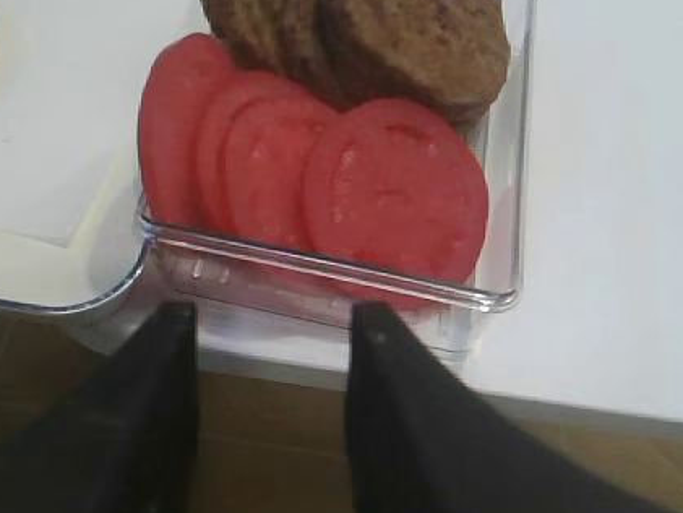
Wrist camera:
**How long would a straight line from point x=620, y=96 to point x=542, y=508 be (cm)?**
35.6 cm

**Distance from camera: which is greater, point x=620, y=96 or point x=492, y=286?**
point x=620, y=96

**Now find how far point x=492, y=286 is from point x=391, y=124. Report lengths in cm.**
7.4 cm

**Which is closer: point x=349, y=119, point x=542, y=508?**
point x=542, y=508

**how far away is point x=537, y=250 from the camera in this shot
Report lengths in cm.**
33.5 cm

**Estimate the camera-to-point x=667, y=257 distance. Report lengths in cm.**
34.0 cm

